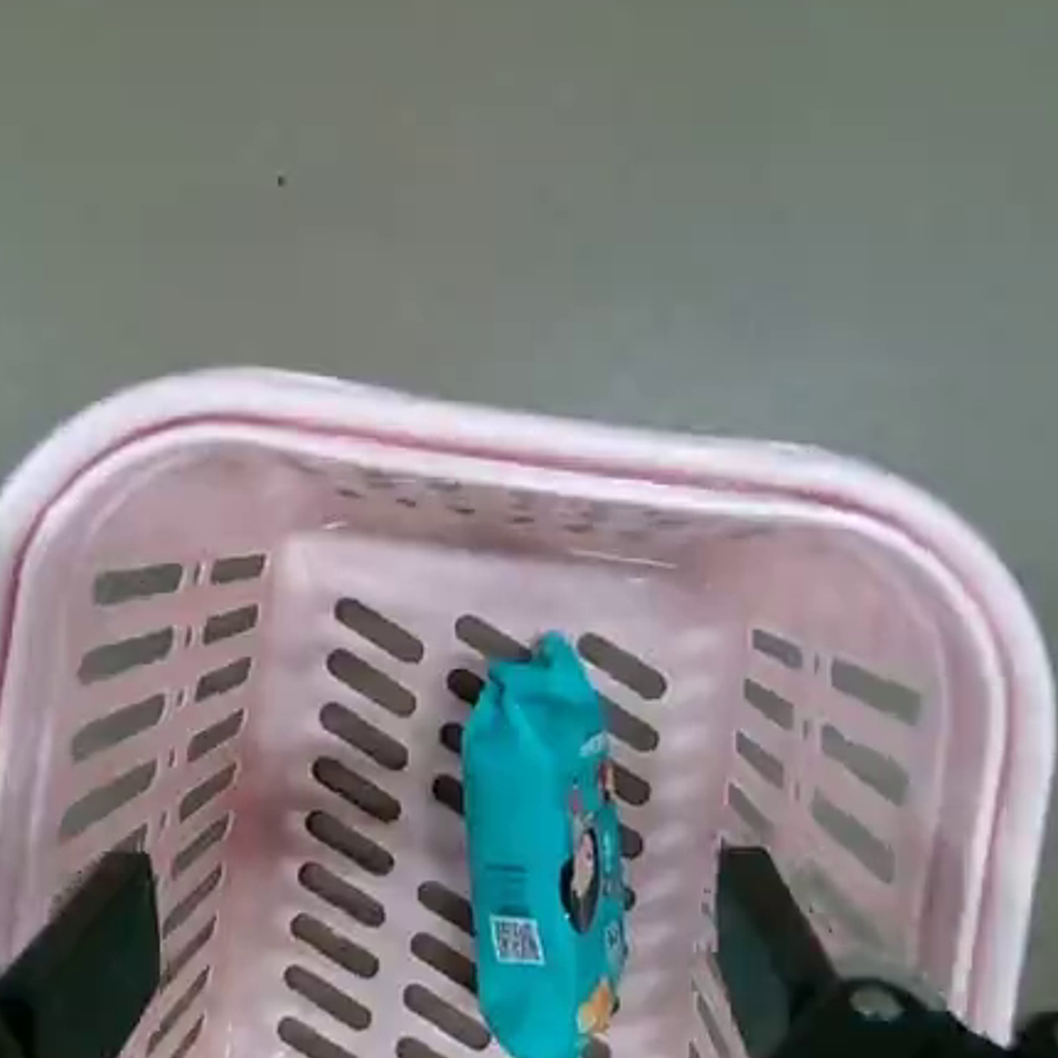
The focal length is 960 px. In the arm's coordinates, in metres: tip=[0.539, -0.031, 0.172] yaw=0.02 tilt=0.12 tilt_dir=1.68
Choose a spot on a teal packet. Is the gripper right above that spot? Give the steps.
Teal packet: at (535, 746)
Going straight down, the gripper lands at: (475, 715)
Offset right in the image ≈ 0.018 m
Offset up in the image ≈ -0.009 m
Image right, in the arm's axes = (cos(yaw), sin(yaw)) = (cos(0.02), sin(0.02)) = (1.000, 0.020)
Image up, in the arm's axes = (-sin(yaw), cos(yaw)) = (-0.020, 1.000)
Move = offset right × image right + offset up × image up = 0.018 × (1.000, 0.020) + (-0.009) × (-0.020, 1.000) = (0.018, -0.009) m
Goal = tip + move = (0.539, -0.031) + (0.018, -0.009) = (0.557, -0.040) m
Length of the move = √(0.018² + (-0.009)²) = 0.02012 m
Lined up (within 0.02 m)? 0.02012 ≥ 0.02, so no
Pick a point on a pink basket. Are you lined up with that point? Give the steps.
Pink basket: at (244, 581)
Going straight down, the gripper lands at: (475, 715)
Offset right in the image ≈ -0.068 m
Offset up in the image ≈ 0.039 m
Image right, in the arm's axes = (cos(yaw), sin(yaw)) = (cos(0.02), sin(0.02)) = (1.000, 0.020)
Image up, in the arm's axes = (-sin(yaw), cos(yaw)) = (-0.020, 1.000)
Move = offset right × image right + offset up × image up = -0.068 × (1.000, 0.020) + 0.039 × (-0.020, 1.000) = (-0.069, 0.038) m
Goal = tip + move = (0.539, -0.031) + (-0.069, 0.038) = (0.470, 0.007) m
Length of the move = √((-0.069)² + 0.038²) = 0.079 m
Lined up (within 0.02 m)? 0.079 ≥ 0.02, so no
